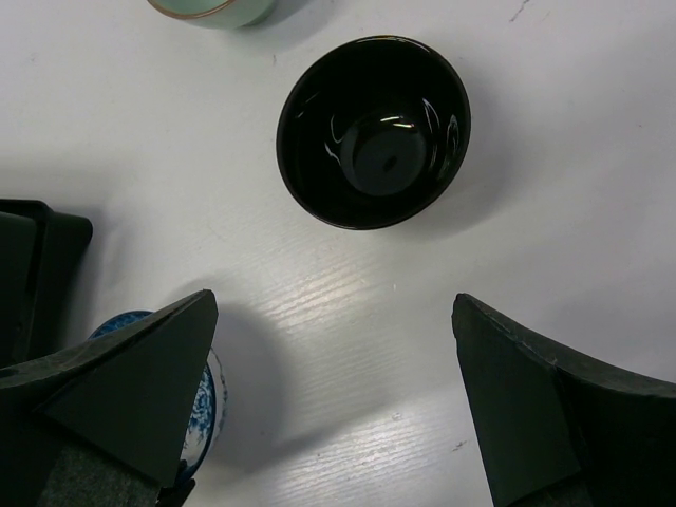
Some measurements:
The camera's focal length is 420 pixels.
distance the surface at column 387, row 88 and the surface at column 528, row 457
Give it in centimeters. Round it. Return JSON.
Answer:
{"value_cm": 23}
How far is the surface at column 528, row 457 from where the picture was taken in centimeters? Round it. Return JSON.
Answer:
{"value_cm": 9}
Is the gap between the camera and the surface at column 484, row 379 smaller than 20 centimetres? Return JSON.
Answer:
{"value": true}
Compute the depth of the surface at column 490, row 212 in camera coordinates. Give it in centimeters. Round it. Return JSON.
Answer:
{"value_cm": 26}
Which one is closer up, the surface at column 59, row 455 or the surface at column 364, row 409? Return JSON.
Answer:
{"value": "surface at column 59, row 455"}
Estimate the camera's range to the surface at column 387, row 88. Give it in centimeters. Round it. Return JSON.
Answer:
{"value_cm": 26}
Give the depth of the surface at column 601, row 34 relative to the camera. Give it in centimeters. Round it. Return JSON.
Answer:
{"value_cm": 26}
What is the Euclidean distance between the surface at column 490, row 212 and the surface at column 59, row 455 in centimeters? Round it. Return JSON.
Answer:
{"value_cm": 25}
